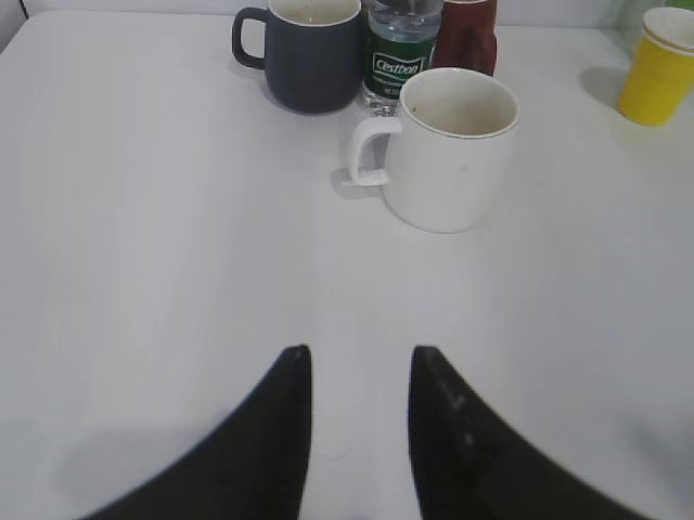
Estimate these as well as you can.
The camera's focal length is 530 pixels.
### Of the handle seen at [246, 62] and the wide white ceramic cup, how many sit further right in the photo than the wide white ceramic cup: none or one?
None.

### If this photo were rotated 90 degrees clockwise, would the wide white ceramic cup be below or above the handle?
Below.

